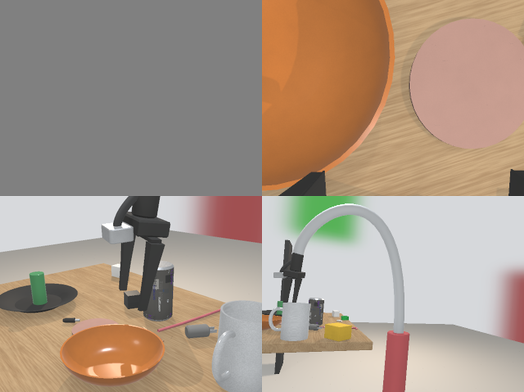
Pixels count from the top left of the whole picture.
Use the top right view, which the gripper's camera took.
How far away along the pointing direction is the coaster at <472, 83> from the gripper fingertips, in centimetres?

About 8.6 centimetres along the axis.

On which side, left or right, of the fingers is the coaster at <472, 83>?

For the coaster at <472, 83>, it's right.

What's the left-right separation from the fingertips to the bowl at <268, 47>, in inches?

Best guess: 4.0 inches left.

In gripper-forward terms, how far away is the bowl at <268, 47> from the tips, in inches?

Close to 3.0 inches.

